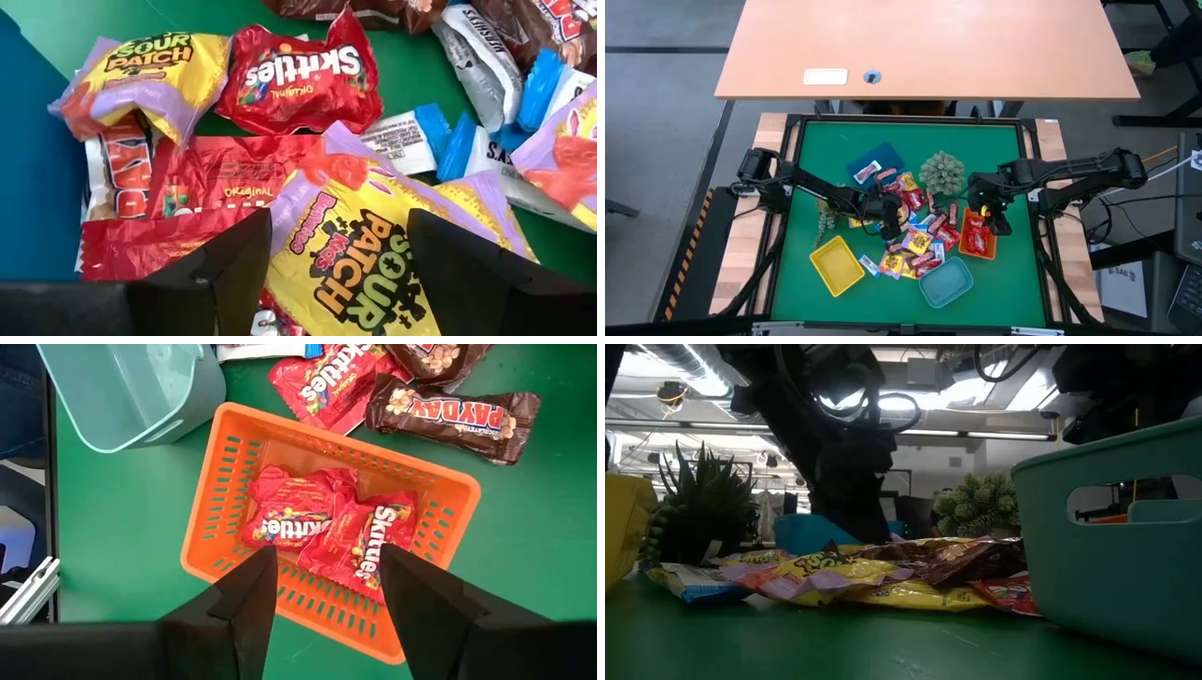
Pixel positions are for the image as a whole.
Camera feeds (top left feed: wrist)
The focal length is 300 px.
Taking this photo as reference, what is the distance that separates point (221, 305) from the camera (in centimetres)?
6.3

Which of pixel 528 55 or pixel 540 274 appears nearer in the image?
pixel 540 274

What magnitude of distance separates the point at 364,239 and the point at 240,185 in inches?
2.21

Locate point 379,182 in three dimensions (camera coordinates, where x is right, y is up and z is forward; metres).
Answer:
(0.027, -0.004, 0.106)

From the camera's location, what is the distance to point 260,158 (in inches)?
5.13

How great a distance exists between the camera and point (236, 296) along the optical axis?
7.2 centimetres

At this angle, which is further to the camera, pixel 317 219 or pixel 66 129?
pixel 66 129

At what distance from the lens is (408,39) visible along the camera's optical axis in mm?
160

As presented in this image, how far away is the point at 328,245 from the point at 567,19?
144 millimetres

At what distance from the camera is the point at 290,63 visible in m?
0.137

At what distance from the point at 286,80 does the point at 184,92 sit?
0.145 feet

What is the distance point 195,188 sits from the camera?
12.7cm

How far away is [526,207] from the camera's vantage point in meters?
0.127

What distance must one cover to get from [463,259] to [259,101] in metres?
0.104

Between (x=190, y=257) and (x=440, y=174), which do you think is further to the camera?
(x=440, y=174)

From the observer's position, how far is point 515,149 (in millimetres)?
123

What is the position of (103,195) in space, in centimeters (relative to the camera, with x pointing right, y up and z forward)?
(-8.0, -1.0, 12.2)

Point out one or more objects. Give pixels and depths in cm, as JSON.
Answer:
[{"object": "yellow Sour Patch pack", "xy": [374, 247], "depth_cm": 10.1}]
